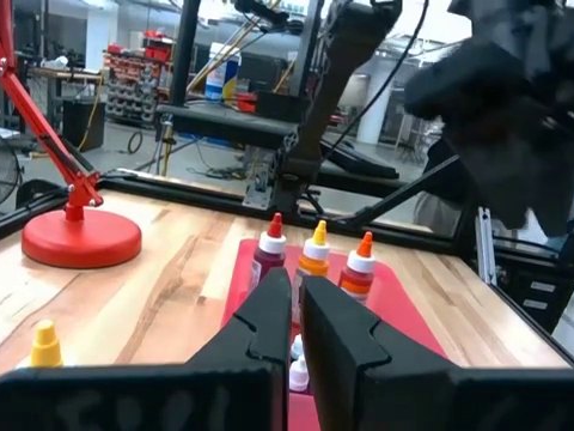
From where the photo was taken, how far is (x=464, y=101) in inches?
9.80

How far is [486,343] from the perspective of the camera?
1.750 feet

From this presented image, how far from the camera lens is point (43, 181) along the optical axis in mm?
647

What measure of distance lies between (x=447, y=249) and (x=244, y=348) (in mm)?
890

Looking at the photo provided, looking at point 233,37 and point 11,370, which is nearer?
point 11,370

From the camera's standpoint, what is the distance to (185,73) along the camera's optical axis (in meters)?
1.209

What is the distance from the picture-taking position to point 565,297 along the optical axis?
874 millimetres

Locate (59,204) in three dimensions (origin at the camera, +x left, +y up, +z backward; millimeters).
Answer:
(378, 19, -618)

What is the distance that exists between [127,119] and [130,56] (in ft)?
2.202

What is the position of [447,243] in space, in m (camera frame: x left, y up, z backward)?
(-0.359, -0.063, -0.887)

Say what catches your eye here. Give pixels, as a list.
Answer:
- tray (240,290)

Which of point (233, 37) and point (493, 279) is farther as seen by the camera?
point (233, 37)

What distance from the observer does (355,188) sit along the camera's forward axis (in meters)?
1.198

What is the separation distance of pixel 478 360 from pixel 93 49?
4845 mm

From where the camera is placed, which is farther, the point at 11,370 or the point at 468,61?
the point at 11,370

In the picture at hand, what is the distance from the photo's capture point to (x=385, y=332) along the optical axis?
70mm

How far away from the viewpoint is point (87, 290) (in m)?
0.440

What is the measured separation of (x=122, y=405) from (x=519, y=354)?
603 millimetres
